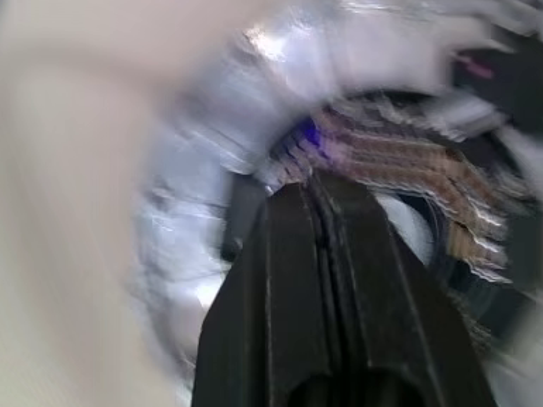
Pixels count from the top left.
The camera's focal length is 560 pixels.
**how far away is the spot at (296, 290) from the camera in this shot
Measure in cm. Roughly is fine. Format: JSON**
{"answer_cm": 7}

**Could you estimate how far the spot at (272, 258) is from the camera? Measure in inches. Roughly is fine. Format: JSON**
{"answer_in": 3}

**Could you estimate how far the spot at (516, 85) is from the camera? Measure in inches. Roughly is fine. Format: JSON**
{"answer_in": 5}

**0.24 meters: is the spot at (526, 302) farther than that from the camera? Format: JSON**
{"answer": false}

